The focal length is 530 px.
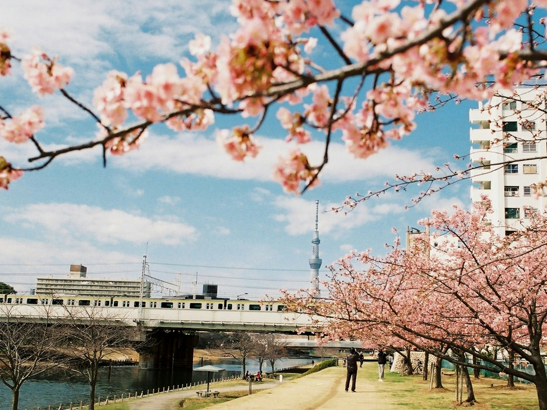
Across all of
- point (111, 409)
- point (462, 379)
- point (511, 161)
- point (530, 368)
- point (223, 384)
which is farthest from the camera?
point (223, 384)

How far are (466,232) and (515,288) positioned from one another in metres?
3.12

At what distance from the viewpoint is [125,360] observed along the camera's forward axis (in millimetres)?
73337

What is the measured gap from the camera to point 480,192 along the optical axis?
2021 inches

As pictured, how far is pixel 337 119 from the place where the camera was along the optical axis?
3.28 meters

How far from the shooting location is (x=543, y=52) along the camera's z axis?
9.40 ft

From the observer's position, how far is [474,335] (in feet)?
41.9

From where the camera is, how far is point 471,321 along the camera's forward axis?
41.2ft

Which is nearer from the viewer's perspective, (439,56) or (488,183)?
(439,56)

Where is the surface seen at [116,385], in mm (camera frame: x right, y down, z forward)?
(-12576, 14570, 42517)

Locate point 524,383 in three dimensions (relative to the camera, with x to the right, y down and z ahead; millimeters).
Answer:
(13301, 9457, 26859)

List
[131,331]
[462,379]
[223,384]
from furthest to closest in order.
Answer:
[131,331]
[223,384]
[462,379]

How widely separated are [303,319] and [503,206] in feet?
71.6

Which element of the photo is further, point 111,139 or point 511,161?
point 511,161

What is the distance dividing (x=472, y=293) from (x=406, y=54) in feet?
35.3

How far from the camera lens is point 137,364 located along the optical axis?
238ft

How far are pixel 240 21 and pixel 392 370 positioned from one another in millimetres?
45350

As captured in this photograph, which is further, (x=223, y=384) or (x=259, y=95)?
(x=223, y=384)

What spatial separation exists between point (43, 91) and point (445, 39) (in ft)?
8.93

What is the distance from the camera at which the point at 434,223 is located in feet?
43.4

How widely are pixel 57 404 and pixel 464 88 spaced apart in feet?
106

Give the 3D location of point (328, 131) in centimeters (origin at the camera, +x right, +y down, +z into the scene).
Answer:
(32, -43, 306)

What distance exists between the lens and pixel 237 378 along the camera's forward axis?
47817 millimetres
